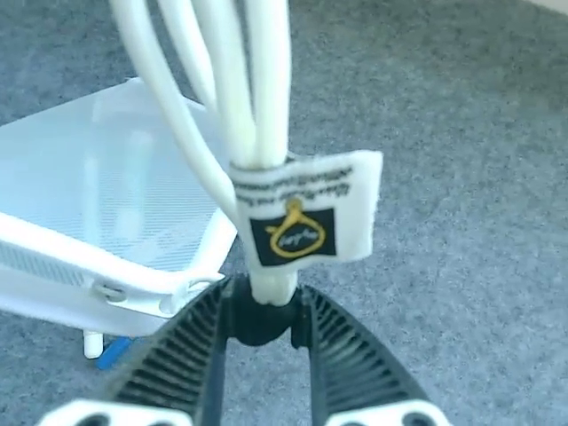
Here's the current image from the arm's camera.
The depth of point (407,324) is 11.3 inches.
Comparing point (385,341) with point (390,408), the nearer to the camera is point (390,408).
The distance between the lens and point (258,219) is 3.6 inches.
